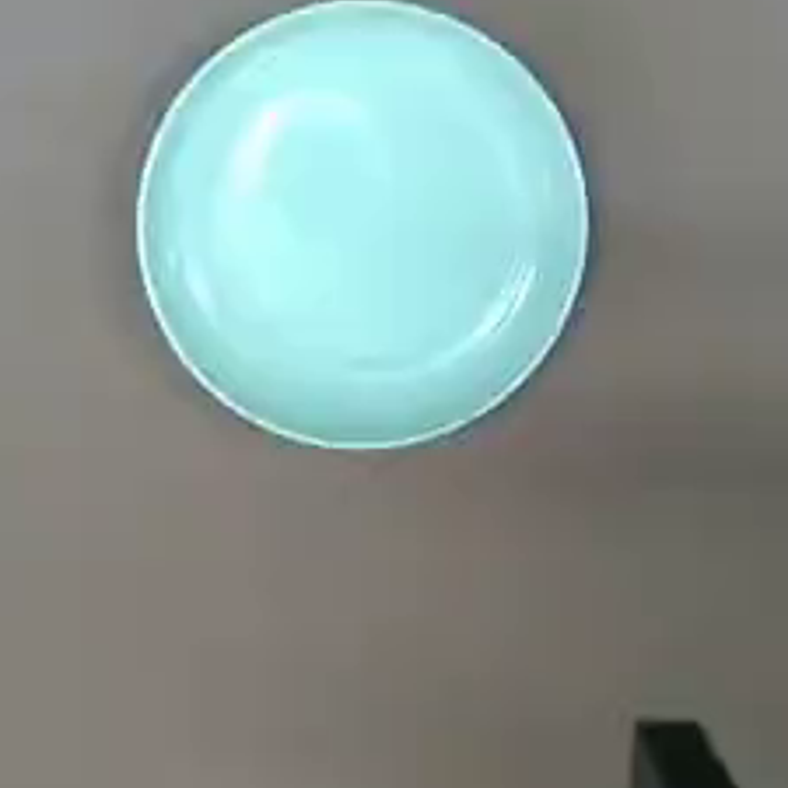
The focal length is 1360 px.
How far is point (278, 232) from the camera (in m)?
0.613
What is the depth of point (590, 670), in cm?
64.8
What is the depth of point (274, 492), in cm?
63.8
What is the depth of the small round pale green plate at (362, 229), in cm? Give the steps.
Real size ≈ 20.0 cm
Edge pixels: (138, 224), (586, 224)
Apparent size = 586 − 138 = 448 px
Depth = focal length × real size / apparent size = 1360 × 20.0 / 448 = 60.7 cm
